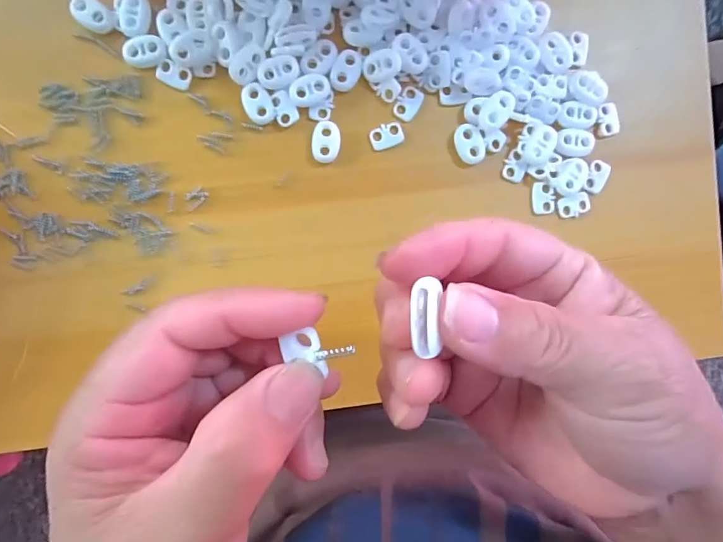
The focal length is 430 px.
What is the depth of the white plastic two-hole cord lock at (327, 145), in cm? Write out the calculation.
Opposite edges: (326, 120), (326, 164)
Physical size ≈ 2.4 cm
Apparent size = 164 − 120 = 44 px
Depth = focal length × physical size ÷ apparent size = 430 × 2.4 ÷ 44 = 23.5 cm
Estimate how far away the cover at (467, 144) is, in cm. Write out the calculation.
Opposite edges: (468, 123), (468, 165)
Physical size ≈ 2.4 cm
Apparent size = 165 − 123 = 42 px
Depth = focal length × physical size ÷ apparent size = 430 × 2.4 ÷ 42 = 24.6 cm
